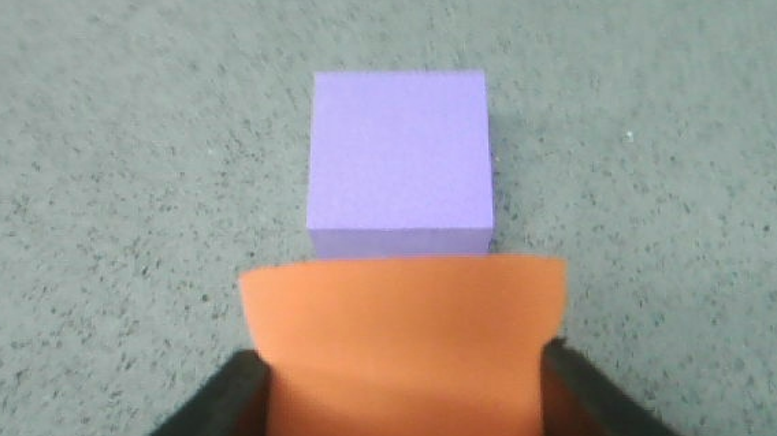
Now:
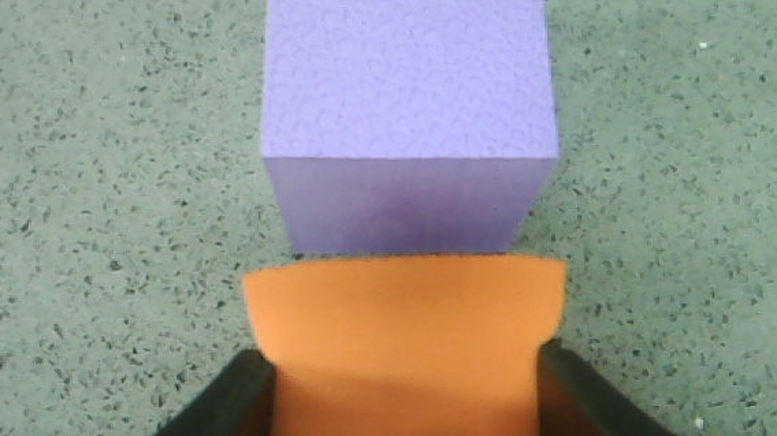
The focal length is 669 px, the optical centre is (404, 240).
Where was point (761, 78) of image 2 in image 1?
[671, 158]
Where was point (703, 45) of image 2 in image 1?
[629, 134]
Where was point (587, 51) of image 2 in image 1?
[541, 140]
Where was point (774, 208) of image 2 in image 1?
[676, 255]
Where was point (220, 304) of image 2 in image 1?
hidden
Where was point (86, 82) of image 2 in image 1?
[184, 169]
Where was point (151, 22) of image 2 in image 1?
[228, 125]
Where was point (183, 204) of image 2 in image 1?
[252, 254]
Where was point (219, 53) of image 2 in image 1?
[276, 147]
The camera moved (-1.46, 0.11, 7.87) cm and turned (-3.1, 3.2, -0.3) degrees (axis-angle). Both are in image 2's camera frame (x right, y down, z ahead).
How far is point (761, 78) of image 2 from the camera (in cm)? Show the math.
In image 1: (671, 158)
Lens distortion: small
With the camera's turn undone = (671, 158) rotated by (3.1, -3.2, 0.3) degrees = (631, 124)
Shift in x = 631 - 761 = -130 px
Pixels from centre = 631 - 404 = 227 px
Depth = (focal length × move right - pixels from centre × move ahead) / shift = (669 × (-1.46) - 227 × 7.87) / (-130) = (-976.74 - 1786.49) / (-130) = -2763.23 / (-130) = 21.3 cm
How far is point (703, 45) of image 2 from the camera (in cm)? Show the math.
In image 1: (629, 134)
Lens distortion: small
With the camera's turn undone = (629, 134) rotated by (3.1, -3.2, 0.3) degrees = (591, 100)
Shift in x = 591 - 703 = -112 px
Pixels from centre = 591 - 404 = 187 px
Depth = (focal length × move right - pixels from centre × move ahead) / shift = (669 × (-1.46) - 187 × 7.87) / (-112) = (-976.74 - 1471.69) / (-112) = -2448.43 / (-112) = 21.9 cm
